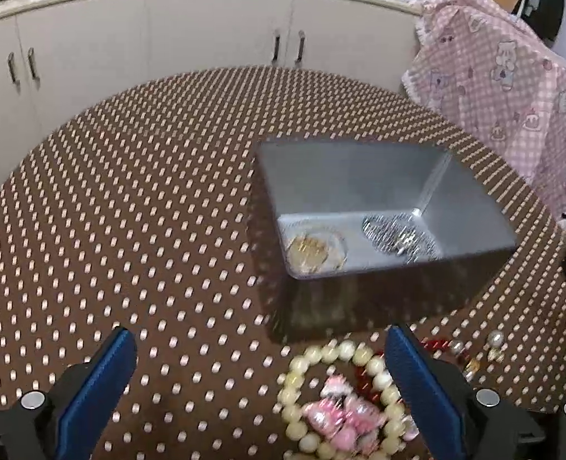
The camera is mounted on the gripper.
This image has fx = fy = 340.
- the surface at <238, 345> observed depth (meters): 0.17
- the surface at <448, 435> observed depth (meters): 0.06
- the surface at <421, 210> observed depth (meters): 0.25
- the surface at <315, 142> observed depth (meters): 0.19
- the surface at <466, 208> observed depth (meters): 0.21
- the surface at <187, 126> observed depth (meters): 0.30
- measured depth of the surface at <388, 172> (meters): 0.22
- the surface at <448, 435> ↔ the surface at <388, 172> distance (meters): 0.19
